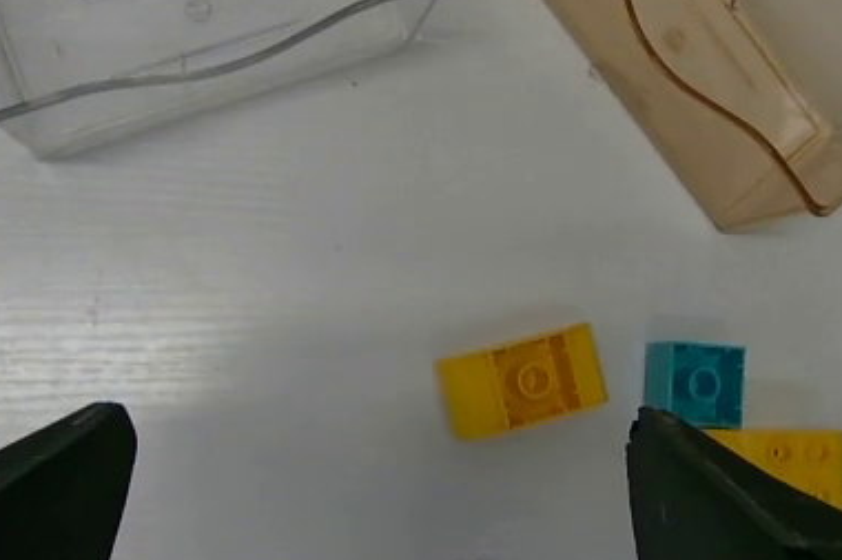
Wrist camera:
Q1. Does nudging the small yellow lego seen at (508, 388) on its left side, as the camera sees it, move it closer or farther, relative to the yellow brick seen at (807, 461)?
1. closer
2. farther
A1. 1

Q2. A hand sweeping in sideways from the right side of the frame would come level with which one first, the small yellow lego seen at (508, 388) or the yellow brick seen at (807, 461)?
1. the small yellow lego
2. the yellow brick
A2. 2

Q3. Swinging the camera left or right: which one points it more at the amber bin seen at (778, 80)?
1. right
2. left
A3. 1

